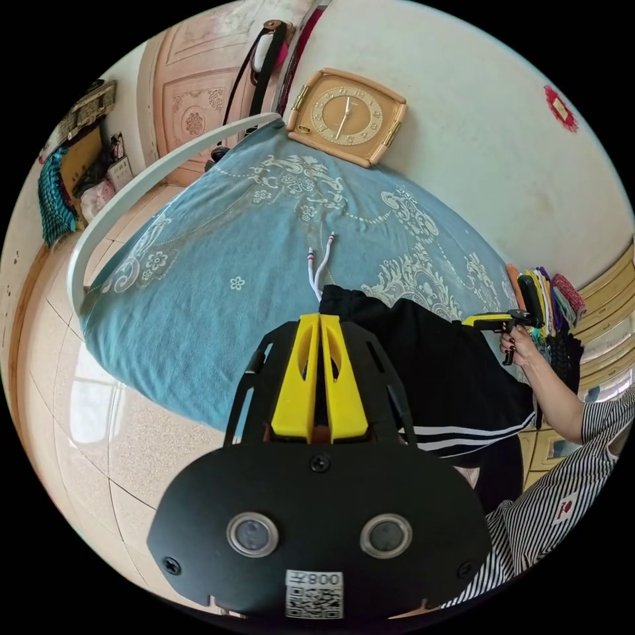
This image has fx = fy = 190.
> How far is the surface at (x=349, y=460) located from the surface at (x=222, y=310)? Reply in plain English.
distance from the surface at (x=349, y=460) to the surface at (x=222, y=310) is roughly 30.0 cm
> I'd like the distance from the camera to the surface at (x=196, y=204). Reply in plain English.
The camera sees the surface at (x=196, y=204) at a depth of 33.4 cm.
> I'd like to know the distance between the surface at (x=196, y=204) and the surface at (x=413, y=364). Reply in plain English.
In the real scene, the surface at (x=196, y=204) and the surface at (x=413, y=364) are separated by 58.9 cm, point to point.
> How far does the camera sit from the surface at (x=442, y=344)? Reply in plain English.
The scene depth at the surface at (x=442, y=344) is 34.4 cm.
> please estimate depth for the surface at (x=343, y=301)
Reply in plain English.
The surface at (x=343, y=301) has a depth from the camera of 29.9 cm.
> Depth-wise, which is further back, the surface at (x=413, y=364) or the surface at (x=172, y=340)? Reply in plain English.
Depth comparison of the surface at (x=413, y=364) and the surface at (x=172, y=340): the farther is the surface at (x=413, y=364).
